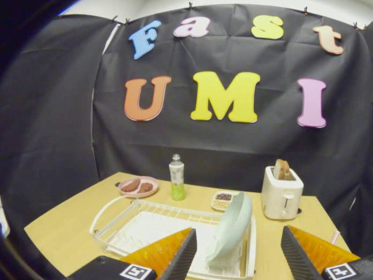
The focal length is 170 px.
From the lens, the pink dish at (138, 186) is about 0.844 m away.
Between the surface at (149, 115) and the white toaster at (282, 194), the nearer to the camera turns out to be the white toaster at (282, 194).
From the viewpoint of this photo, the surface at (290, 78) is 0.759 m away.
